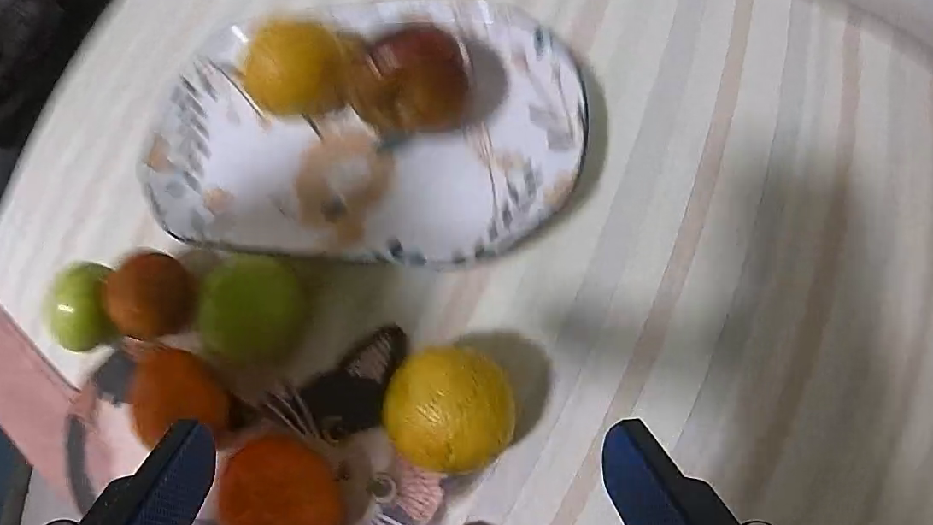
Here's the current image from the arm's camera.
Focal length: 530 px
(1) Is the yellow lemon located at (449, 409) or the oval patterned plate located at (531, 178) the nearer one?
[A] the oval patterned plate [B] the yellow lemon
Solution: B
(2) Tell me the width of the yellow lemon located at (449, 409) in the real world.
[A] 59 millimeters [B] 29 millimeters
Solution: A
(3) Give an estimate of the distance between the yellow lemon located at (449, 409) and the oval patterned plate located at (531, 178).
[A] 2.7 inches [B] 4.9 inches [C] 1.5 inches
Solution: B
